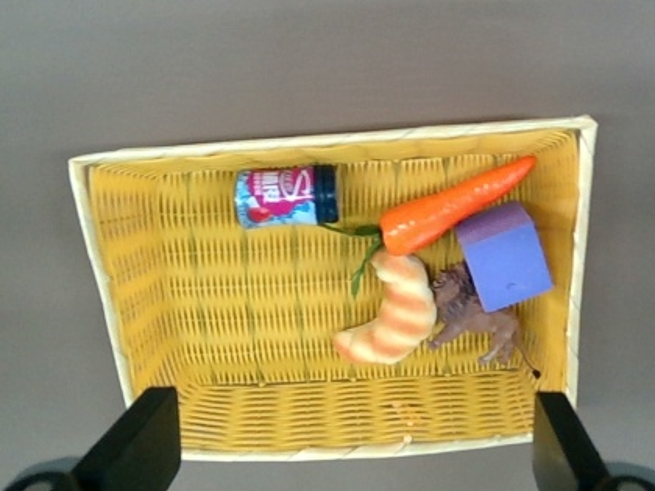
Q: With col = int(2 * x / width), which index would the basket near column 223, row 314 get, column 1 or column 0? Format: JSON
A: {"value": "column 0"}
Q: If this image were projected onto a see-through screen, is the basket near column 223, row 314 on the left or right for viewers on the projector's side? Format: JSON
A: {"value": "left"}
